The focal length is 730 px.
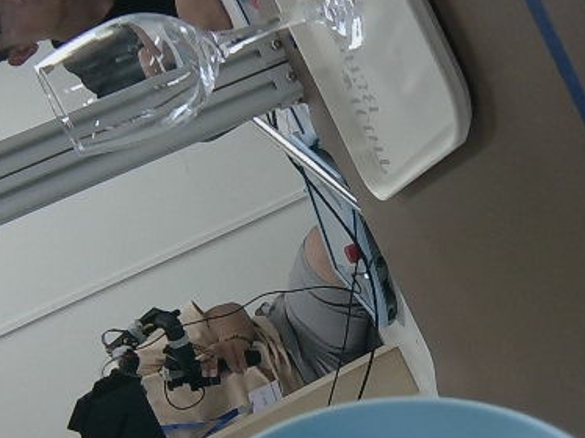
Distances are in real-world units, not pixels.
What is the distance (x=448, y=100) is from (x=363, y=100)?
164mm

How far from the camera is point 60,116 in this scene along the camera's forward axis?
1.503 ft

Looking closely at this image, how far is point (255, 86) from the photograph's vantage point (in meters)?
0.665

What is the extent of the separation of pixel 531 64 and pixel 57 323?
2.331 m

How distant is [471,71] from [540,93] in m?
0.058

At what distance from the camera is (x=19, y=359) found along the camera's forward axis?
2.405 meters

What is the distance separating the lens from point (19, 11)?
1.421 meters

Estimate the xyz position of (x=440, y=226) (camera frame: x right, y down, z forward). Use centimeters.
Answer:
(10.3, 0.5, 50.3)

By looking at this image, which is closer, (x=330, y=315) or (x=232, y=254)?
(x=330, y=315)

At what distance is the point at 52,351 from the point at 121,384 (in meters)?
1.324

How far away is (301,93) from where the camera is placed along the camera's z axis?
669mm

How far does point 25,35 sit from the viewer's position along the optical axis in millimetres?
1445

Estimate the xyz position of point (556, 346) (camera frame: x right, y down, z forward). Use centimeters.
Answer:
(15.2, 7.3, 40.5)

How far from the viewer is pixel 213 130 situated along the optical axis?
0.665 meters

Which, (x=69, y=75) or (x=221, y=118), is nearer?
(x=69, y=75)

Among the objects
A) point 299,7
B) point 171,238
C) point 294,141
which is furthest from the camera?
point 171,238

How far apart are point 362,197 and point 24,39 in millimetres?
1023

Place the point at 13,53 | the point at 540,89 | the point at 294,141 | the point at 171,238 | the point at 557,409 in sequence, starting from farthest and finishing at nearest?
the point at 171,238 → the point at 13,53 → the point at 294,141 → the point at 557,409 → the point at 540,89

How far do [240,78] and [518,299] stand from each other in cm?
34.4

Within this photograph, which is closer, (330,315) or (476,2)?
(476,2)

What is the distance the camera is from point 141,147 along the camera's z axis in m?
0.649

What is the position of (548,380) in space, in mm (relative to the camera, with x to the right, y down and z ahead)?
(158, 100, 434)

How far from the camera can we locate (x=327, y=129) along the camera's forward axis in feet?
2.135
